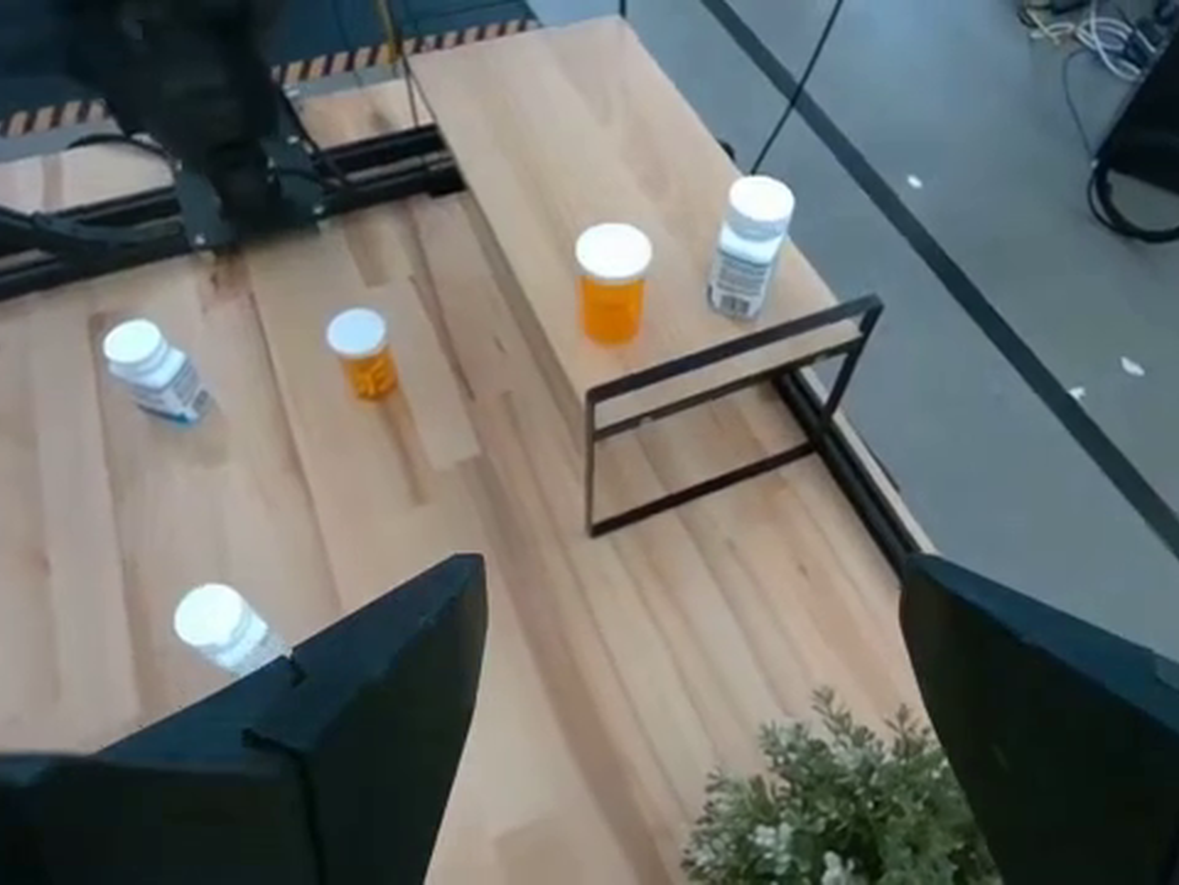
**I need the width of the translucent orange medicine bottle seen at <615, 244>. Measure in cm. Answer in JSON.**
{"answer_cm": 3.8}

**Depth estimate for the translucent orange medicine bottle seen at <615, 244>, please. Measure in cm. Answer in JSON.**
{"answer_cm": 47.5}

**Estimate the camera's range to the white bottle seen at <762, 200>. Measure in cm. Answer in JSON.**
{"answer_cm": 47.5}

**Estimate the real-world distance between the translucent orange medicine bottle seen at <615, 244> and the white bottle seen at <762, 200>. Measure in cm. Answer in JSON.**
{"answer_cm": 9.2}

